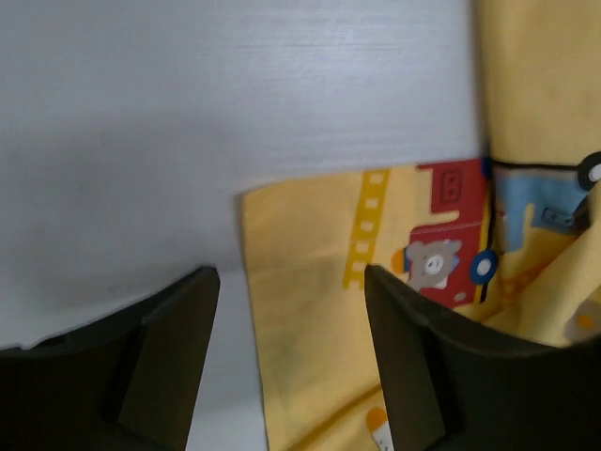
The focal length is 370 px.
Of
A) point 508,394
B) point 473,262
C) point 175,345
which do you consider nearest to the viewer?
point 508,394

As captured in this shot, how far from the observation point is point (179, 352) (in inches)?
4.13

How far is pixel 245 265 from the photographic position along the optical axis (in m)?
0.15

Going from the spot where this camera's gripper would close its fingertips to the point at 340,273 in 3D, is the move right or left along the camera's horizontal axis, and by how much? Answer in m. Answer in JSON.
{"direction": "right", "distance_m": 0.023}

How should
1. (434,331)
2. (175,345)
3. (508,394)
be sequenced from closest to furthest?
(508,394) < (434,331) < (175,345)

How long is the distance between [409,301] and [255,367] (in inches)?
3.86

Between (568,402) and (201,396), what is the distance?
0.16 m

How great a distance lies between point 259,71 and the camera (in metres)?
0.13

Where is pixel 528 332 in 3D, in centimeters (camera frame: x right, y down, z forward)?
(11.3, 5.1, 18.3)

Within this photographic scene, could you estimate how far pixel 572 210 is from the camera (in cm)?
16.3

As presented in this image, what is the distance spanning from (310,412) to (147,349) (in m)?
0.13

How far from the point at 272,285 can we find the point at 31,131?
0.10 metres

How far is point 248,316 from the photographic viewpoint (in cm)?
16.1

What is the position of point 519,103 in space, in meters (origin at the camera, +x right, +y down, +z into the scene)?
(0.092, -0.054, 0.154)

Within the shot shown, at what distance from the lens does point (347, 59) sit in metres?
0.14

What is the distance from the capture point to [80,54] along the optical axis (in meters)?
0.12

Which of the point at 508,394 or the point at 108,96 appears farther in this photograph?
the point at 108,96

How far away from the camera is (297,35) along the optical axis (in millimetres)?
131

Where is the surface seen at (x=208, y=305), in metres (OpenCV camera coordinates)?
(-0.035, 0.028, 0.135)

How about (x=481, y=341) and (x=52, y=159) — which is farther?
(x=52, y=159)

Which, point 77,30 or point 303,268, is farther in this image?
point 303,268

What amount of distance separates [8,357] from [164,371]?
0.05 m

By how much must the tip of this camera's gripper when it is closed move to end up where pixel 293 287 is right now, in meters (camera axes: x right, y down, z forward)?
(0.002, 0.009, 0.013)

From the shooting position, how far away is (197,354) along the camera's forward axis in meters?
0.12

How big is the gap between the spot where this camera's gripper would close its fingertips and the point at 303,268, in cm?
1.3

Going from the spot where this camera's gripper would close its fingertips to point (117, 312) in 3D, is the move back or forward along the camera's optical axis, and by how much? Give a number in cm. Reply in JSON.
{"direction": "back", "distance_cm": 5.6}

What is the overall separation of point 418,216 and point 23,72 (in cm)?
15.6
